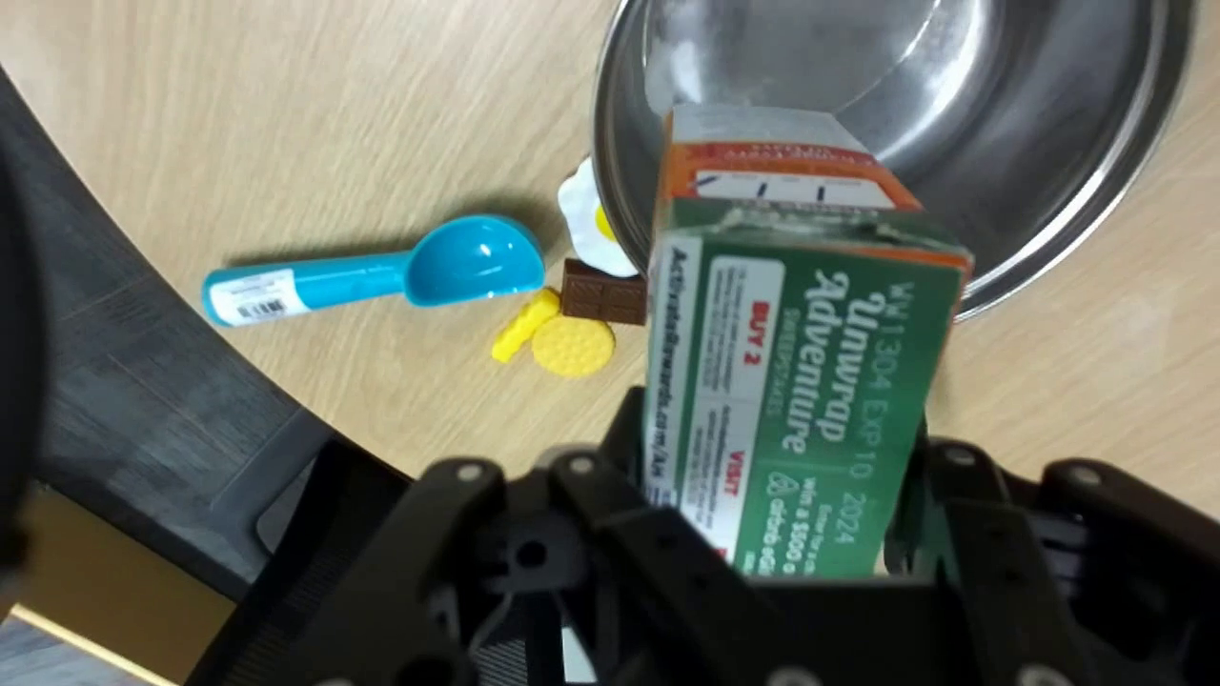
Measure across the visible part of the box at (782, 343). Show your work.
Physical size ≈ 4.8 cm
Edges: (650, 331), (938, 359)
Size in pixels = √((938 - 650)² + (359 - 331)²) = 289 px
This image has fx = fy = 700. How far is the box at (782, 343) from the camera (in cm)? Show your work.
Depth = focal length × physical size / size in pixels = 700 × 4.8 / 289 = 11.6 cm
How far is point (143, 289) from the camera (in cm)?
131.8
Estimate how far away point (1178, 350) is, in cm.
39.7
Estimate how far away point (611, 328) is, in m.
0.401
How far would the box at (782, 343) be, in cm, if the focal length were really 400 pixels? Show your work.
Depth = focal length × physical size / size in pixels = 400 × 4.8 / 289 = 6.6 cm
